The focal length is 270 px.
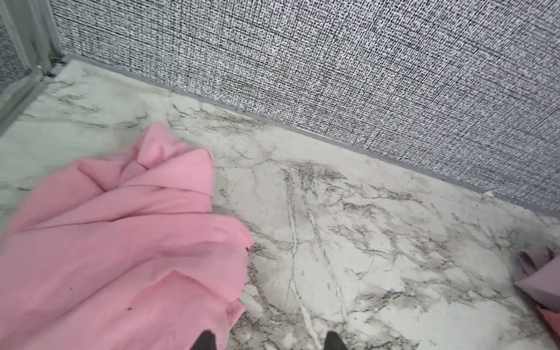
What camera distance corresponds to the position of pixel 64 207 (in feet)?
0.785

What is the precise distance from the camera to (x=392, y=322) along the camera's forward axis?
1.044 ft

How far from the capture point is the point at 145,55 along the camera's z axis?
413 millimetres

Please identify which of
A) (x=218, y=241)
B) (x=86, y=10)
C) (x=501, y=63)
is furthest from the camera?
(x=501, y=63)

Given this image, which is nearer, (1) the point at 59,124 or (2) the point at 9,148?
(2) the point at 9,148

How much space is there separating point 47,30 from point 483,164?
0.761 metres

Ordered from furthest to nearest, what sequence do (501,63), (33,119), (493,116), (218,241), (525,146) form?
(525,146), (493,116), (501,63), (33,119), (218,241)

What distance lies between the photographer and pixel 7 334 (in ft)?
0.585

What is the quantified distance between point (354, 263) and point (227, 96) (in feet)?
1.029

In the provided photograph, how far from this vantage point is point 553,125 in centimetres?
48.5

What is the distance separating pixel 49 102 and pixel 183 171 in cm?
21.6

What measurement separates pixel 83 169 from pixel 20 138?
104 mm

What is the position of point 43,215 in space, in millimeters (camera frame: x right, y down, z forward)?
(-216, 34, 231)

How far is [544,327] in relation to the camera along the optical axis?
0.398 m

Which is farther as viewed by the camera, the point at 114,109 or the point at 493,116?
the point at 493,116

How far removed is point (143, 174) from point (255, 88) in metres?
0.254

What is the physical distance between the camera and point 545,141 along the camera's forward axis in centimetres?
51.0

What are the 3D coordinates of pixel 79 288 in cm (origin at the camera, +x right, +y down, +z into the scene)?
(-16.2, 8.5, 20.2)

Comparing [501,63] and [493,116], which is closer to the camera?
[501,63]

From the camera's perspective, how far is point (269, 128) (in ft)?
1.439

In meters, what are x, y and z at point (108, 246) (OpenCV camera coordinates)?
(-0.149, 0.059, 0.221)

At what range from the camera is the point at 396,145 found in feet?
1.714

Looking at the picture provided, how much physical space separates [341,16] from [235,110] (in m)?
0.195
